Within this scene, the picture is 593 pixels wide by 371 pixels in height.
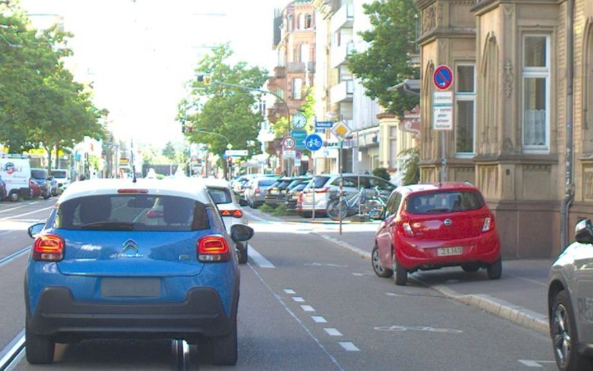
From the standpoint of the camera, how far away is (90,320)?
654 inches

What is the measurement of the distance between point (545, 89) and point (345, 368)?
22.0m

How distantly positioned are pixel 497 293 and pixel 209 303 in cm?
1227

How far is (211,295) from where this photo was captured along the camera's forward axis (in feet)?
54.8

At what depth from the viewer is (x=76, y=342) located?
17.2 metres

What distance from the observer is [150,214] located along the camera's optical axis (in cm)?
1692

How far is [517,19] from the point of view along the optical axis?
39.3 metres

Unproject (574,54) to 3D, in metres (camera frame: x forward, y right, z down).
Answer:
(38.94, 4.86, -2.28)

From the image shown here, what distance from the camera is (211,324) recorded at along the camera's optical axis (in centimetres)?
1664

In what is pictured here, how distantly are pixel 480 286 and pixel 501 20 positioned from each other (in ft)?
35.8

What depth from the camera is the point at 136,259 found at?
16687 millimetres

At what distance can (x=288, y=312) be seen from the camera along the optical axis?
984 inches

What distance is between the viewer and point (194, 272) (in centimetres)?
1669

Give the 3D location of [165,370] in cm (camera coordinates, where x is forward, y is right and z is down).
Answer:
(1716, -102, 143)

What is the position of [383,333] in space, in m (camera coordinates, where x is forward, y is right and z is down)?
(21.97, 0.87, 1.46)

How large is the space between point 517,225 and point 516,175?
137cm
